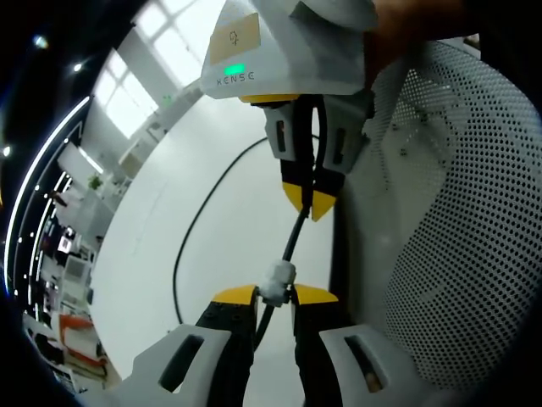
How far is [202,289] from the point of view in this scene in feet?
0.881

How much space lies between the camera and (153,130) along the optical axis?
8.496 feet

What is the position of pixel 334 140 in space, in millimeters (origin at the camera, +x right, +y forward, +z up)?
(40, 108, 43)

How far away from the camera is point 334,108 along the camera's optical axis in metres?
0.093

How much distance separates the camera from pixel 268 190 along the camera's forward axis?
0.334m

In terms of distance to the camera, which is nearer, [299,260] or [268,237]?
[299,260]

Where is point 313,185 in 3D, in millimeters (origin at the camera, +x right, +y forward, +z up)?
(32, 142, 16)

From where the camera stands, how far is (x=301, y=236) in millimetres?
256

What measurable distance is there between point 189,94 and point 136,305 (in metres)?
2.759

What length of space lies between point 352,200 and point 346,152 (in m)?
0.159

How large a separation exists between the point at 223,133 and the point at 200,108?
2.597ft

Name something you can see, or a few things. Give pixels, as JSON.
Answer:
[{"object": "small white cable gland", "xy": [278, 283]}, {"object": "white perforated mesh", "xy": [449, 212]}]

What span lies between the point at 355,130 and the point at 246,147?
39.3 cm

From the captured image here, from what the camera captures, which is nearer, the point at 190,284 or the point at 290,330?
the point at 290,330

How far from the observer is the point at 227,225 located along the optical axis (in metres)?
0.326

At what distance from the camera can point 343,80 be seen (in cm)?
4.9

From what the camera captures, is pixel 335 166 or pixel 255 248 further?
pixel 255 248

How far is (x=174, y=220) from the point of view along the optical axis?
1.358ft
